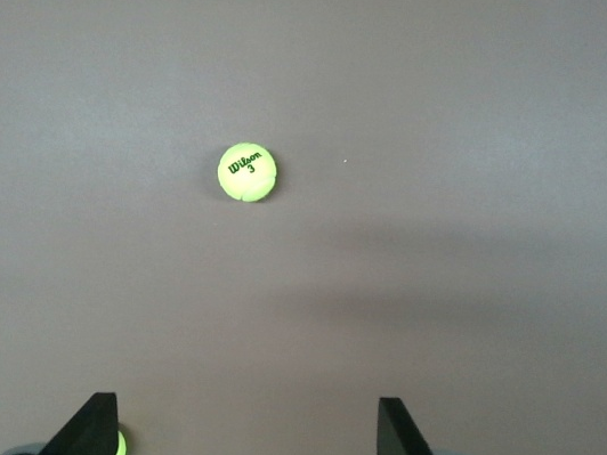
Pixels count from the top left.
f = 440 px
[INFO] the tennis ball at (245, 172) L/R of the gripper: Left
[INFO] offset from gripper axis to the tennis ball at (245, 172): Left by 2.5 cm, up by 12.5 cm
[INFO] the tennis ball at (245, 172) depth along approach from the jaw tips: 34.7 cm
